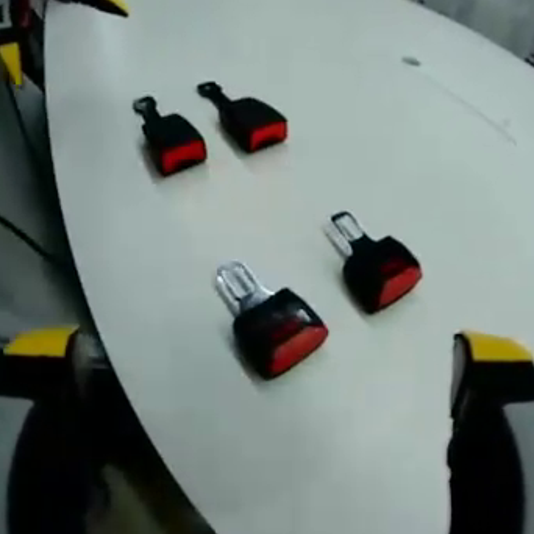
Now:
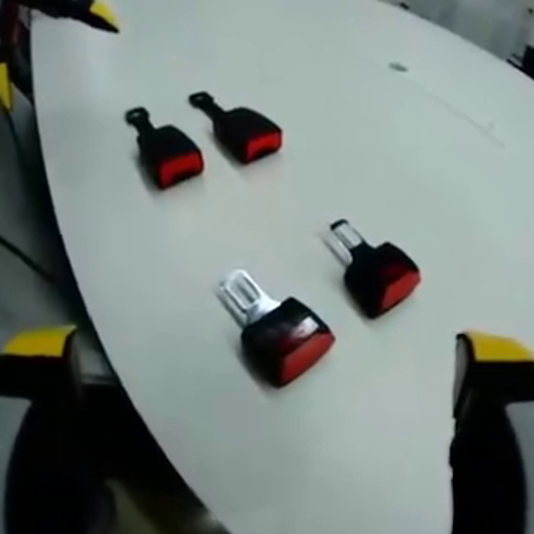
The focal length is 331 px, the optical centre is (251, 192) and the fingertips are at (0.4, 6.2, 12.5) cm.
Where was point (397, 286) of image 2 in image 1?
[395, 281]
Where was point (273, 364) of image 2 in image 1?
[263, 356]
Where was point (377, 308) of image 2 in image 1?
[375, 303]
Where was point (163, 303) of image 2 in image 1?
[159, 291]
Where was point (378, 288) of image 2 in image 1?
[376, 282]
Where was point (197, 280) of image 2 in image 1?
[196, 268]
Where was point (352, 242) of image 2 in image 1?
[353, 235]
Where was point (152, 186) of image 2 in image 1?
[155, 174]
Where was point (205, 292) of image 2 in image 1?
[202, 281]
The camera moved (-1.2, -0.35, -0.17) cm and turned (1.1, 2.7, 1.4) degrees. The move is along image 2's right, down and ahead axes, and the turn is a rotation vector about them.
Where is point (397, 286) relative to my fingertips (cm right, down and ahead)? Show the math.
Match in image 1: (395, 281)
Lens distortion: noticeable, but triangulation still works here
Corrected for the turn = (395, 281) rotated by (-1.1, -2.7, -1.4) degrees = (380, 283)
Parallax in x = 380 - 397 = -17 px
Pixels from centre = 380 - 251 = 129 px
Depth = (focal length · move right - pixels from centre · move ahead) / parallax = (331 · (-1.2) - 129 · (-0.17)) / (-17) = (-397.2 - (-21.93)) / (-17) = -375.27 / (-17) = 22.1 cm
Right of the camera ≈ 10.8 cm
Down from the camera ≈ 7.0 cm
From the fingertips = (right, down, depth) - fingertips = (10.8, 7.0, 22.1) - (0.4, 6.2, 12.5) = (10.4, 0.8, 9.6) cm
Between the fingers? no
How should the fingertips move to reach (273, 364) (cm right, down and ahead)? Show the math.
Match in image 1: (263, 356)
Lens distortion: too large to triangulate
Estimated depth ≈ 18.3 cm
Right of the camera ≈ 1.4 cm
Down from the camera ≈ 10.6 cm
From the fingertips = (right, down, depth) - fingertips = (1.4, 10.6, 18.3) - (0.4, 6.2, 12.5) = (1.0, 4.4, 5.8) cm
Between the fingers? no
